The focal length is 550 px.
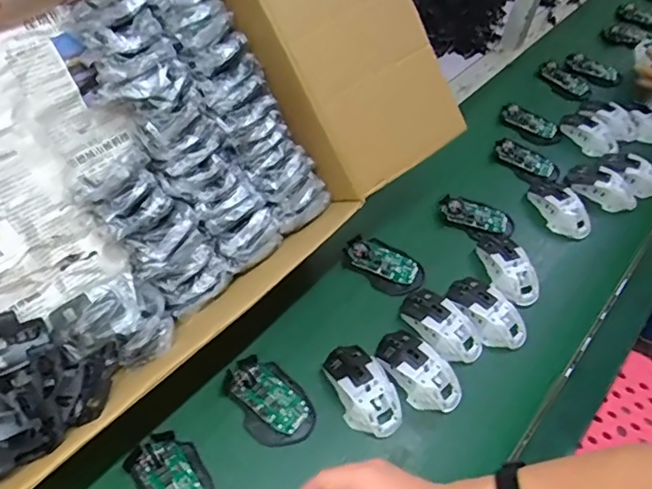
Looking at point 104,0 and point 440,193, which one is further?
point 440,193

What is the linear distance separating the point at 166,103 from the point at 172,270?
0.547ft

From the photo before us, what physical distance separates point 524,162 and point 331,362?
19.57 inches

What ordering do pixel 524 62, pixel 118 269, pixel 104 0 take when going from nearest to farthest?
pixel 104 0
pixel 118 269
pixel 524 62

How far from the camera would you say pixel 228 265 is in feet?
1.989

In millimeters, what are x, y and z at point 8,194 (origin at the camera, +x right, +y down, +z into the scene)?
(-293, -47, 526)

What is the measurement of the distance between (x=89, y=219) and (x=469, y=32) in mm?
881

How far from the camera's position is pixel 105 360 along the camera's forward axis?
1.789 feet

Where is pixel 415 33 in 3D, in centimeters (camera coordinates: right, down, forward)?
(10.9, -25.8, 66.2)

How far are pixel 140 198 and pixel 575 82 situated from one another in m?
0.871

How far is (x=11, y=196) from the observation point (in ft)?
1.734

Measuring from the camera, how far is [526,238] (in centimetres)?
81.7

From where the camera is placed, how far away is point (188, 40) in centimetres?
57.5

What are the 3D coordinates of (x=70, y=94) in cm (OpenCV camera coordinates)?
(-25.3, -14.9, 56.1)

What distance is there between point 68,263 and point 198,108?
202 mm

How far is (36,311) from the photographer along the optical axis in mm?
537

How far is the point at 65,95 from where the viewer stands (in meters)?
0.559

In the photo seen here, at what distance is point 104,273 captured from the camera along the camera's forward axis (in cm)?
57.8

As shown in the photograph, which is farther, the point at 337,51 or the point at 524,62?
the point at 524,62

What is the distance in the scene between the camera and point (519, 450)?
2.070 ft

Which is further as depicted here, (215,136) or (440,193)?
(440,193)

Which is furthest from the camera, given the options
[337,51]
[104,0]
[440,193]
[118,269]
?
[440,193]

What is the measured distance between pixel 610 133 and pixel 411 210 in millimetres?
412
